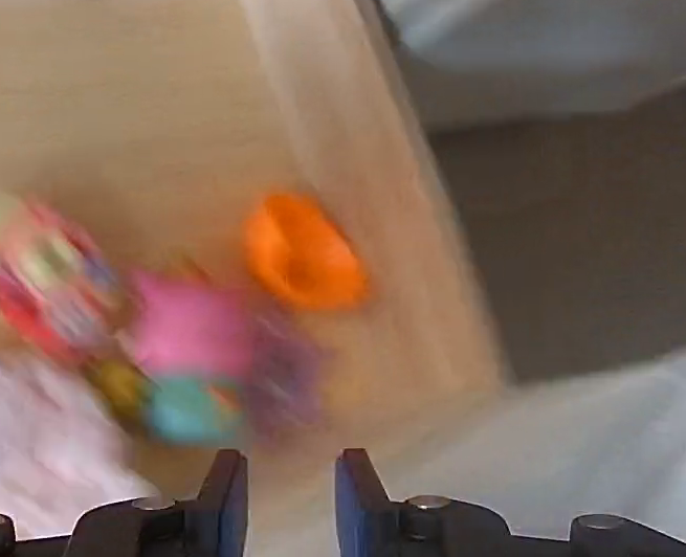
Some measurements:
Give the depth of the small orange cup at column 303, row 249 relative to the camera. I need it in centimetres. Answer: 31.5 cm
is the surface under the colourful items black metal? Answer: No, it's a light tan, wood-like surface.
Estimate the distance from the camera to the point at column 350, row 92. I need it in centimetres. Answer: 33.9 cm
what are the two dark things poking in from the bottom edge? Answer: gripper fingers
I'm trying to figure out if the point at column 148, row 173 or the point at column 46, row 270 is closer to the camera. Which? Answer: the point at column 46, row 270
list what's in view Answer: A blurry pile of colourful items including pink, teal, purple and red pieces, an orange hollow object, a pale pink cloth-like item, a light wooden surface, whitish sheet-like material and dark gripper fingers.
